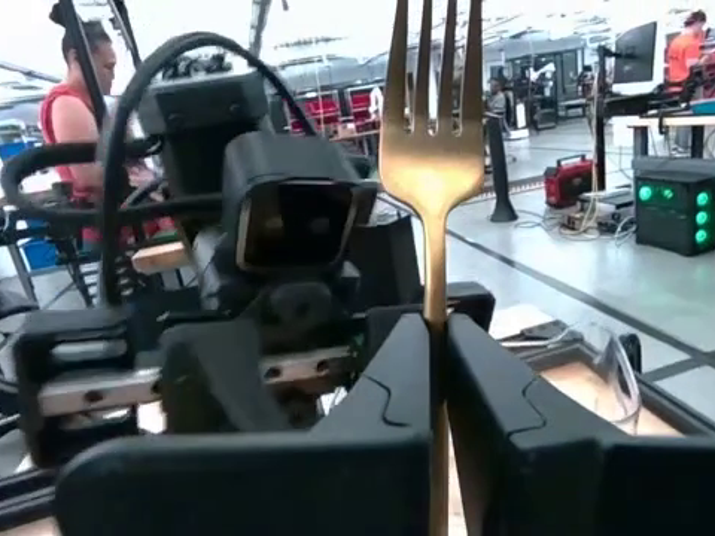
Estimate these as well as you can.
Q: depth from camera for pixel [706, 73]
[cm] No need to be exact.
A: About 321 centimetres
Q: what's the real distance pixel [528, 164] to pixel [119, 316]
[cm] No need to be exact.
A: About 543 centimetres
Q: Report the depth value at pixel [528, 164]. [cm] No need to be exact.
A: About 512 centimetres
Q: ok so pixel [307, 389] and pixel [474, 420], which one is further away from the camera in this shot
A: Pixel [307, 389]
